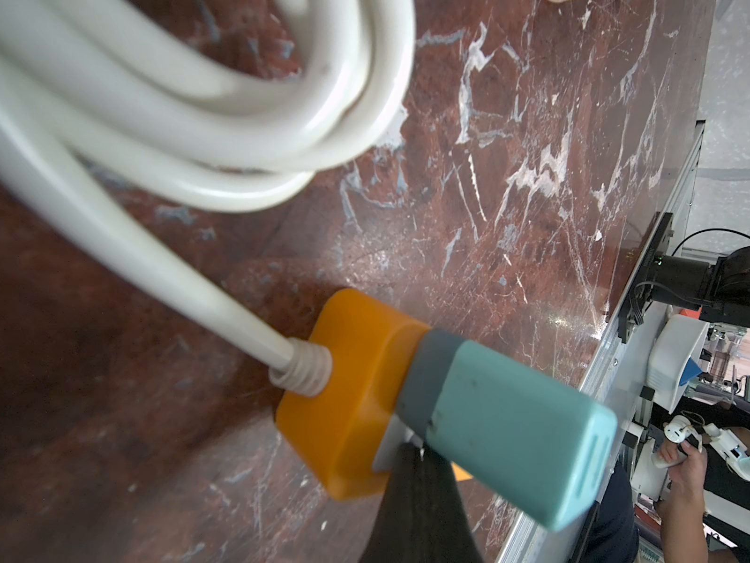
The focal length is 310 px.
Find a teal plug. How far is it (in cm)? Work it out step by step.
Pixel: (522, 430)
Opposite edges: (474, 477), (536, 371)
Size in the image = sqrt((536 - 474)^2 + (477 - 371)^2) = 123 px
Actual size: about 2.5 cm
Depth = focal length * actual size / size in the image = 310 * 2.5 / 123 = 6.3 cm
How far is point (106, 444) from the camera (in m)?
0.07
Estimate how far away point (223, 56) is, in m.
0.07
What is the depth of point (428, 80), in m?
0.11
